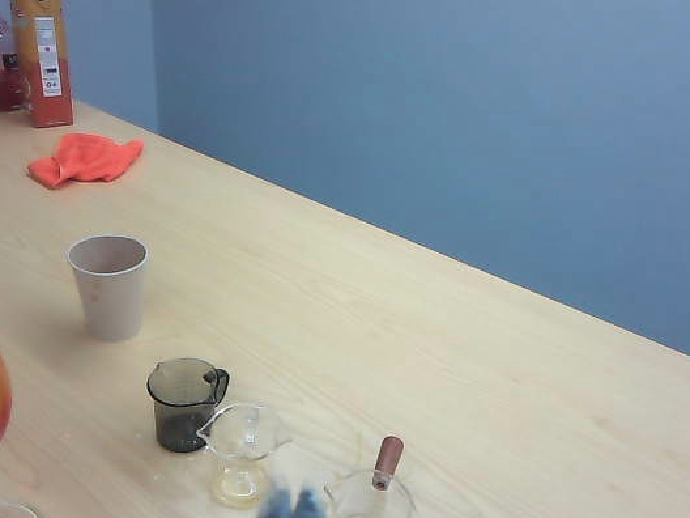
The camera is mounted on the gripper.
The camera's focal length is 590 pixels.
If someone blew on the paper cup from the side facing the middle of the photo, which way would it drift in the image, left or right? Return JSON. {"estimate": "left"}
If this photo were rotated 90 degrees counterclockwise, would the red cloth seen at (85, 157) end up nearer the top or bottom? Return JSON. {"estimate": "bottom"}
Which side of the paper cup would you tap to send it toward the middle of the picture, left or right? Return JSON. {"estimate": "left"}
